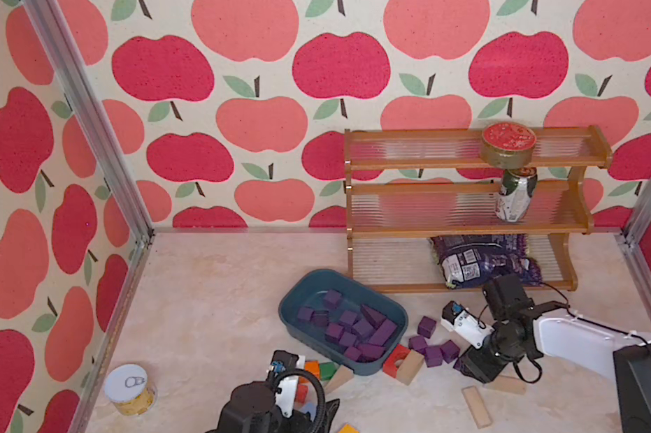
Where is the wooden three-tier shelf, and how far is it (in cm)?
(426, 209), 121.6 cm
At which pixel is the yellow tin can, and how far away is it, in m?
(127, 385), 0.910 m
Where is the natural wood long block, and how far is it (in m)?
(472, 397), 0.949 m
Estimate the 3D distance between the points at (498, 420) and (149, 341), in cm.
70.7
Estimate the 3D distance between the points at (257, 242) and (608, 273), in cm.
81.4
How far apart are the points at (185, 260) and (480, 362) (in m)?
0.704
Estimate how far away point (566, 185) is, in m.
1.101
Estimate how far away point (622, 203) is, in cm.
121.3
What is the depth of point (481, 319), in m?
0.892
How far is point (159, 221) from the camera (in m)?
1.258
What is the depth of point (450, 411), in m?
0.943
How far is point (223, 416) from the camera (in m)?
0.629
